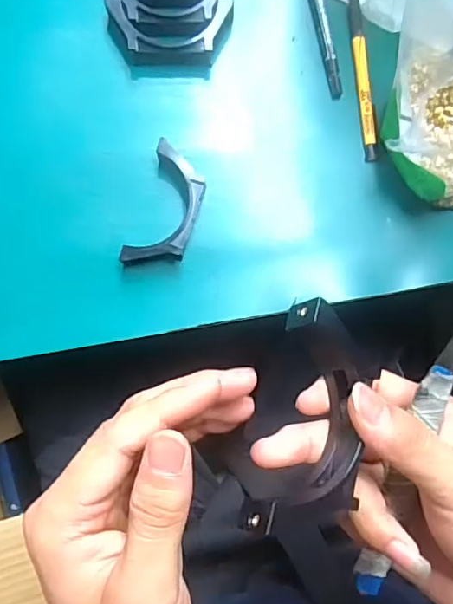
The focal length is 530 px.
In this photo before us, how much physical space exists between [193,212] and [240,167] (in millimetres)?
58

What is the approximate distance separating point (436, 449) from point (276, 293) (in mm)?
220

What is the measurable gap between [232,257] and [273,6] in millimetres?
197

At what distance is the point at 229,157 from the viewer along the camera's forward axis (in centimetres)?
41.7

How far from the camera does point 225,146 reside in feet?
1.37

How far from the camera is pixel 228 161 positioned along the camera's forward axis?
417 millimetres

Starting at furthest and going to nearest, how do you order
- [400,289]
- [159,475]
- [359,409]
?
[400,289]
[359,409]
[159,475]

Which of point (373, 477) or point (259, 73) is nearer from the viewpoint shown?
point (373, 477)

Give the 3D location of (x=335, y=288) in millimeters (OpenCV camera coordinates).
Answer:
(84, -10, 402)

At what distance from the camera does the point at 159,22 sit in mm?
405

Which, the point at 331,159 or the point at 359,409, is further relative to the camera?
the point at 331,159

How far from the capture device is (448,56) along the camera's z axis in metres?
0.41

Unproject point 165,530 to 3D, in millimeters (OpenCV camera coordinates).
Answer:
(-21, 79, 180)

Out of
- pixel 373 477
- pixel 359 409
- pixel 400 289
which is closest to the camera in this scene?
pixel 359 409

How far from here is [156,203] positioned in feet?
1.32

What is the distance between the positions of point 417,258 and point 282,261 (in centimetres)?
10.2

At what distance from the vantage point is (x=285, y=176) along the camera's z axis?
41.7 cm

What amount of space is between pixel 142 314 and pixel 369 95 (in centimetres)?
24.1

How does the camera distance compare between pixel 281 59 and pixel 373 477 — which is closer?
pixel 373 477

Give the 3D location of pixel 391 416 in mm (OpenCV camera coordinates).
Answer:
(66, 46, 205)

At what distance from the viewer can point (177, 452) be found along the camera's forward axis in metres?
0.18

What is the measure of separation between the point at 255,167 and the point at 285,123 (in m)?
0.04

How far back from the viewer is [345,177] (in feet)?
1.35
